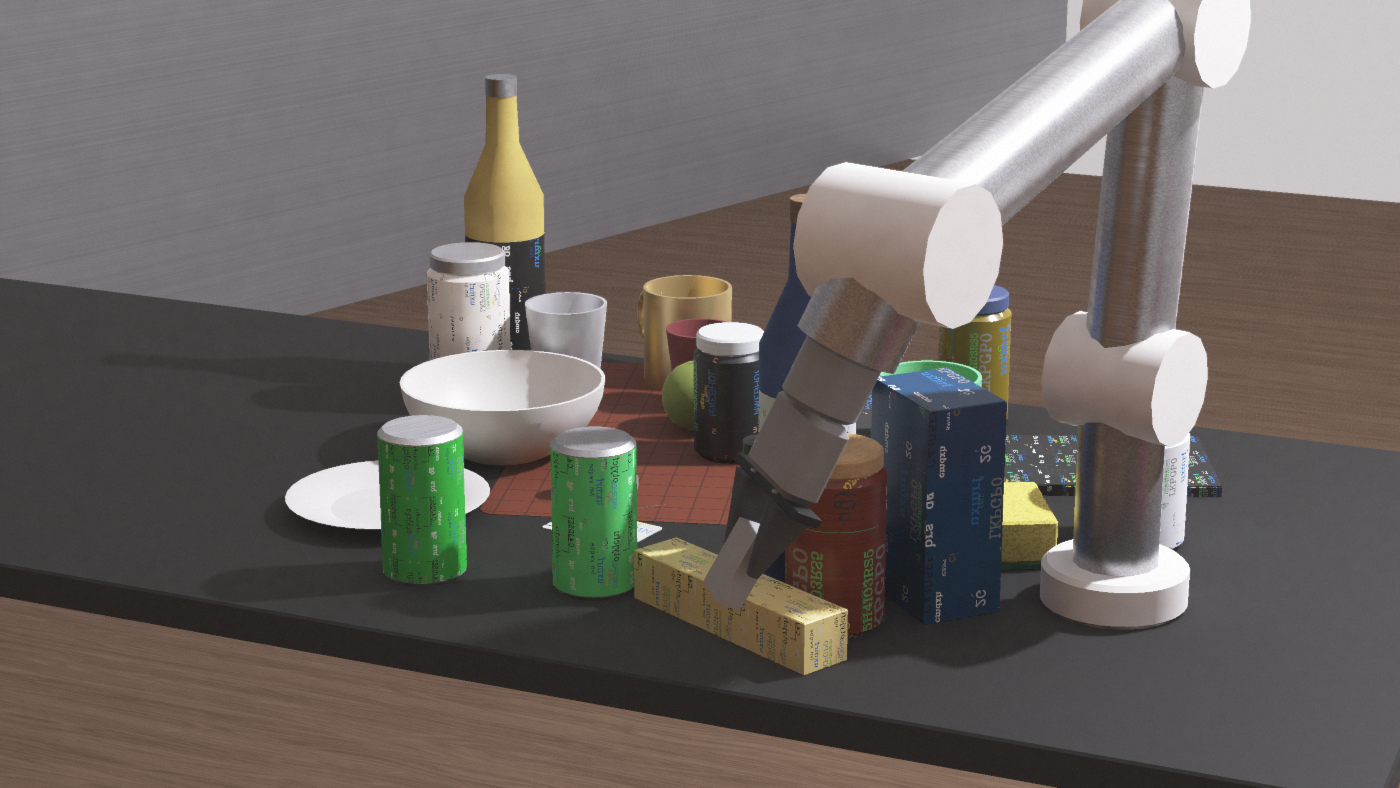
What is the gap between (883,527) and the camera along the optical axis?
191.7 cm

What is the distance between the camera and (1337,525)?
2152mm

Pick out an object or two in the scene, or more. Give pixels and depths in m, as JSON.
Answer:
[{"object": "can", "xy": [422, 500], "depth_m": 1.999}, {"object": "bowl", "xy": [506, 390], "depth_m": 2.397}]

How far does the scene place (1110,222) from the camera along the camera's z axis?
1894 mm

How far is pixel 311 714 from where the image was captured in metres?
3.607

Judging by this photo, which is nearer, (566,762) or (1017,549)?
(1017,549)

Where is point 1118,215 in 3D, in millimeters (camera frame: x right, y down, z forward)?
(304, -130, 1887)

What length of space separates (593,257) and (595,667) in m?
4.149

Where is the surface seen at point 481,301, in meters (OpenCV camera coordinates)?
(-0.202, -0.085, 2.398)

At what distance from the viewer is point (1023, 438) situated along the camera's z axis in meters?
2.337

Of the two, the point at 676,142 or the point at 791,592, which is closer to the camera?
the point at 791,592

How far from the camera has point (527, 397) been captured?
2.394m

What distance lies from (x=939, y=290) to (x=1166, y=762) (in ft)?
1.359

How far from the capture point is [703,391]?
2284 mm

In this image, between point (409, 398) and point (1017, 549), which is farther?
point (409, 398)

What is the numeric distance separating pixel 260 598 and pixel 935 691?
535mm

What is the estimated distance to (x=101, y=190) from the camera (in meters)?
5.084

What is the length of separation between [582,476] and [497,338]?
1.575 ft
